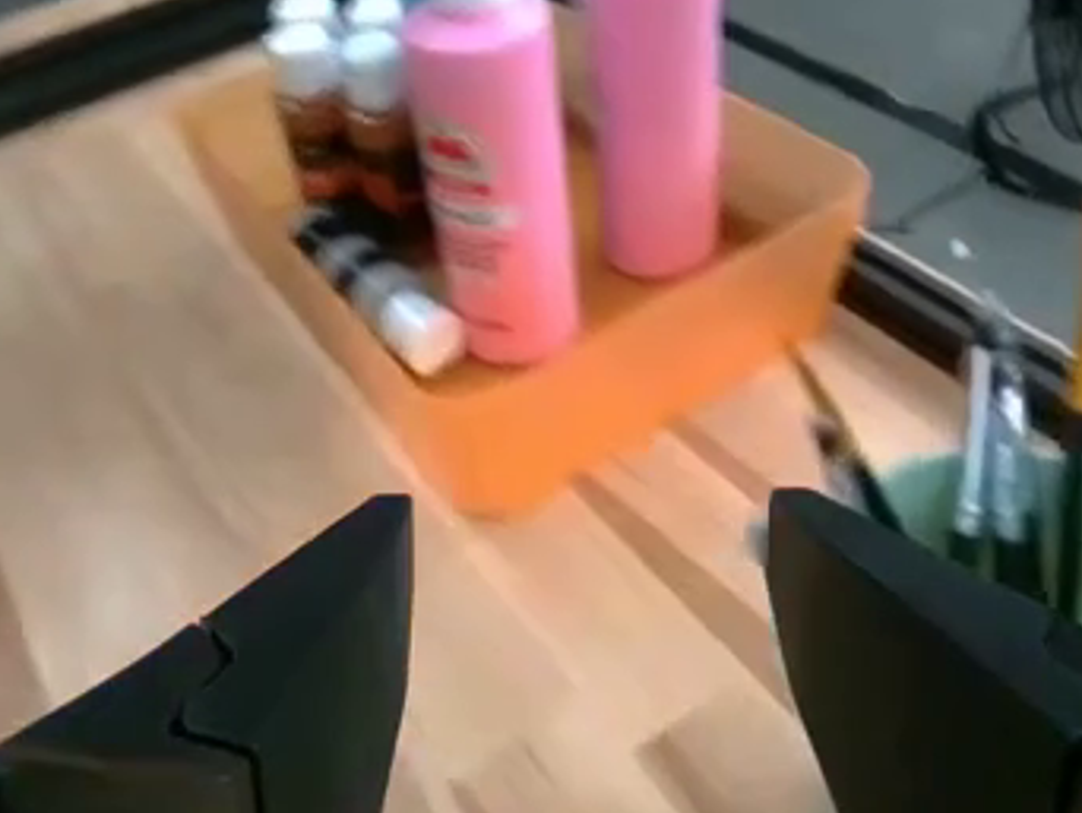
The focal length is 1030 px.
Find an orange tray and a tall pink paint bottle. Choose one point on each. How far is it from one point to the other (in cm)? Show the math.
Orange tray: pixel (501, 428), depth ≈ 31.8 cm
Tall pink paint bottle: pixel (479, 23), depth ≈ 31.7 cm
Gap in the image plane ≈ 12.5 cm
Depth gap = 31.8 − 31.7 = 0.1 cm
Distance = √(gap in the image plane² + depth gap²) = √(12.5² + 0.1²) = 12.5 cm
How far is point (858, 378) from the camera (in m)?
0.381
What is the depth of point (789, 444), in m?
0.363
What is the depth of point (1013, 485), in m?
0.211
